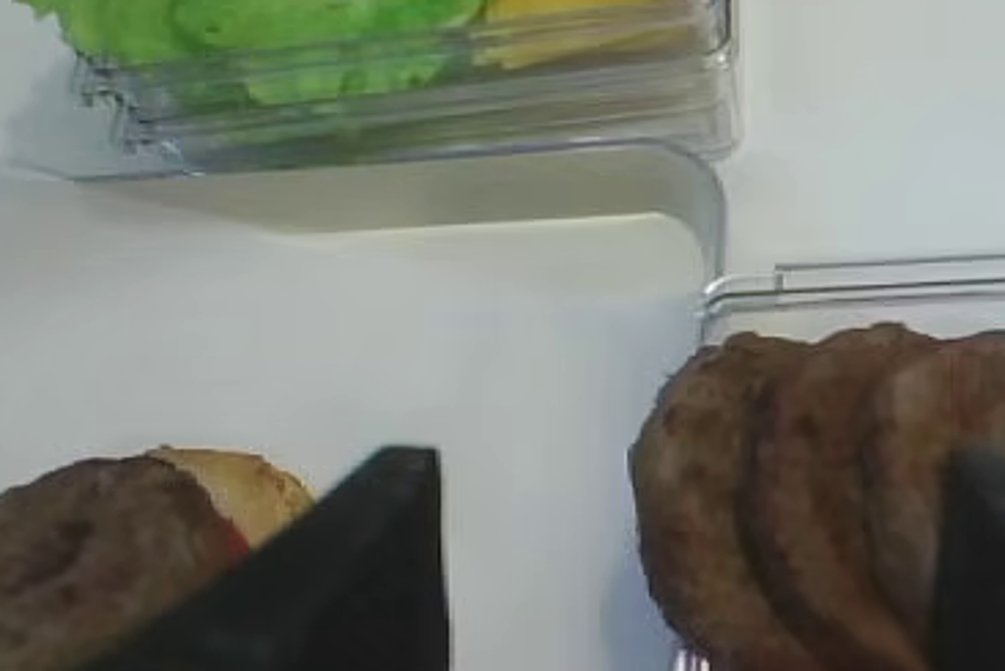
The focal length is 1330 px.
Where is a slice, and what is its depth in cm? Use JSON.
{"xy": [806, 538], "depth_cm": 28.6}
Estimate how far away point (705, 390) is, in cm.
30.5
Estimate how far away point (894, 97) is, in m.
0.421
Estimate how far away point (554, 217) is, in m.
0.415
